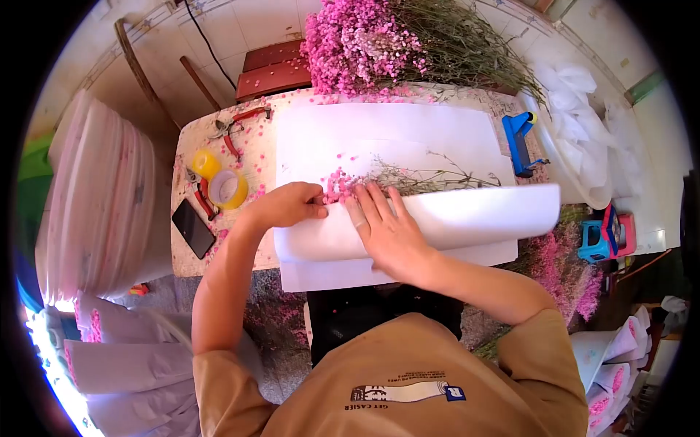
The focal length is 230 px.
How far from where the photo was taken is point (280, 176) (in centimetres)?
48.9

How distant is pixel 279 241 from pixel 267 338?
92.4 cm

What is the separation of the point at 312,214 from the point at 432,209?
0.638 ft

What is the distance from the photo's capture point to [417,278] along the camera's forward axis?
12.02 inches

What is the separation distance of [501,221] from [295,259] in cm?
35.2

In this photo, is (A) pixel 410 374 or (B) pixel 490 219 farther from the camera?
(B) pixel 490 219

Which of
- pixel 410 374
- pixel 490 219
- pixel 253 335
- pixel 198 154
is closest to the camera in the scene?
pixel 410 374

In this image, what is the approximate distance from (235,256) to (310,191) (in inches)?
6.12

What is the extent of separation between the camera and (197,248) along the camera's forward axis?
2.495 feet

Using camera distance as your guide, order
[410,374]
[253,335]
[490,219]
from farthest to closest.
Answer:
[253,335] > [490,219] > [410,374]

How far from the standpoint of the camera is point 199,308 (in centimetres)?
24.2

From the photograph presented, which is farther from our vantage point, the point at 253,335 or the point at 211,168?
the point at 253,335

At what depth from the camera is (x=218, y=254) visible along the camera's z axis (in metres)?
0.27

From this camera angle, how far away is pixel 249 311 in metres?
1.01

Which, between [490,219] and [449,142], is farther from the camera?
[449,142]

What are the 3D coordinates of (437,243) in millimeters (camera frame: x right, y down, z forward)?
(123, 25, 331)

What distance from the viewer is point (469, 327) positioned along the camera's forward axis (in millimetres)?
1110

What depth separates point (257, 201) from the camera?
0.30 meters

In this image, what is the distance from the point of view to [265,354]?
1.01 meters

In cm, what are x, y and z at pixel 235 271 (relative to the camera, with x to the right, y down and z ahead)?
(-16.5, 6.0, 26.7)

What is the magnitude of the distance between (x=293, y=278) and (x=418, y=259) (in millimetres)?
277

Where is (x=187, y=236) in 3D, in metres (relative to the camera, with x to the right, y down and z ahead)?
(-0.694, 0.037, 0.721)

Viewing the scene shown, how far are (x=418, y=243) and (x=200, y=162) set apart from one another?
0.51m
